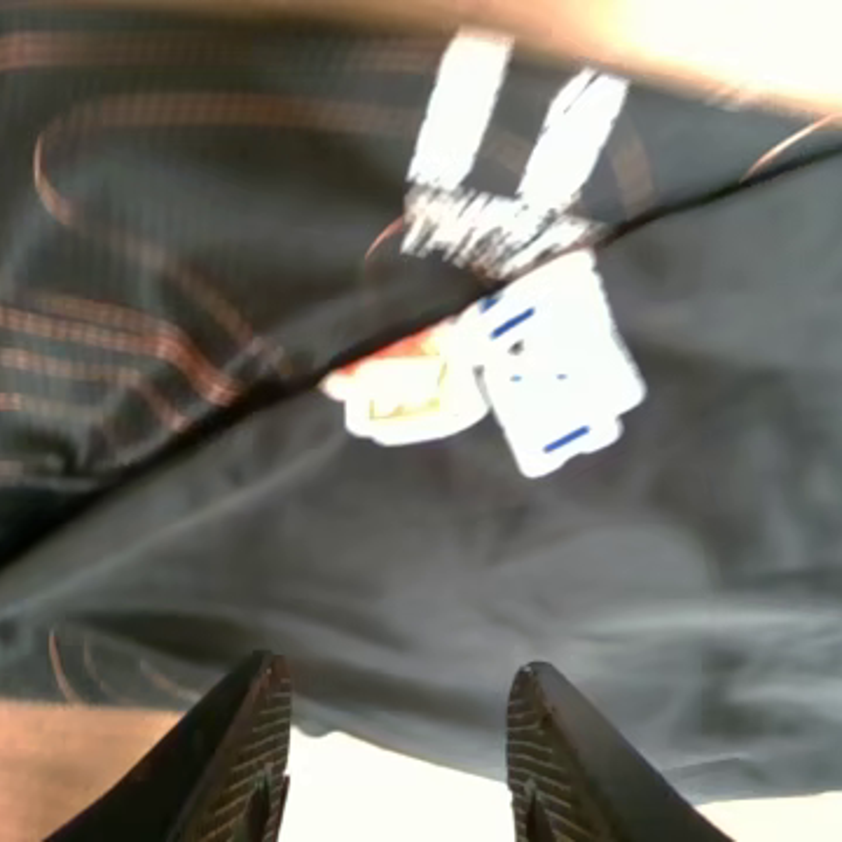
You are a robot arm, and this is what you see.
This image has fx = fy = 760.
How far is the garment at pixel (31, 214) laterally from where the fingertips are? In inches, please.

left: 2.8 in

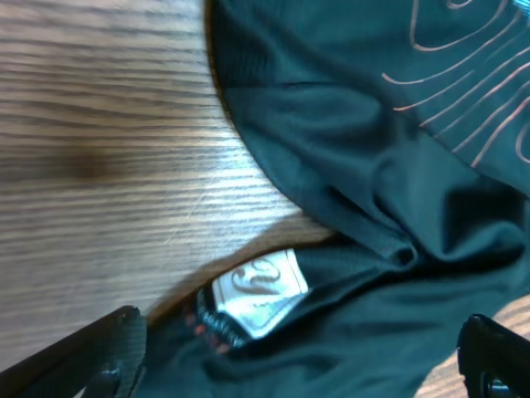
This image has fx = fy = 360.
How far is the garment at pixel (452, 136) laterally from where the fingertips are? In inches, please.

right: 2.7 in

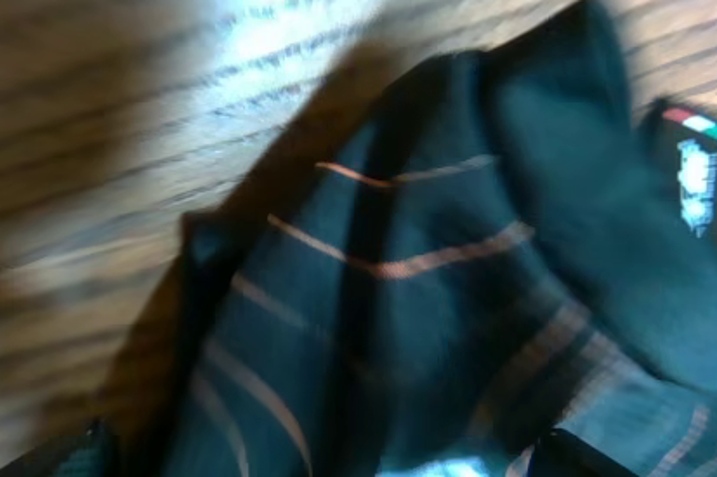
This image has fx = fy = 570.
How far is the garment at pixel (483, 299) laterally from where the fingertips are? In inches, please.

right: 1.2 in

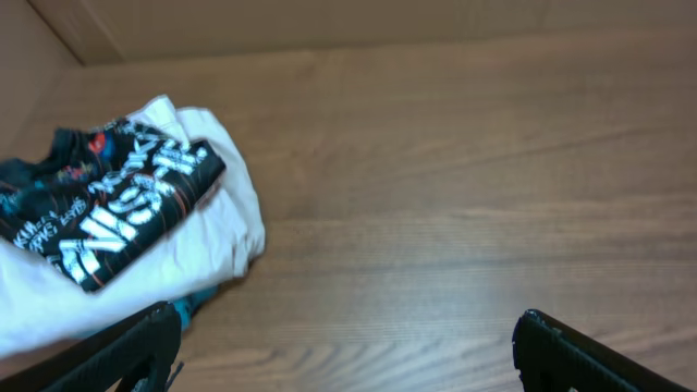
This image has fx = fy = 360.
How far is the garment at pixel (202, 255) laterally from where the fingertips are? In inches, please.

left: 6.2 in

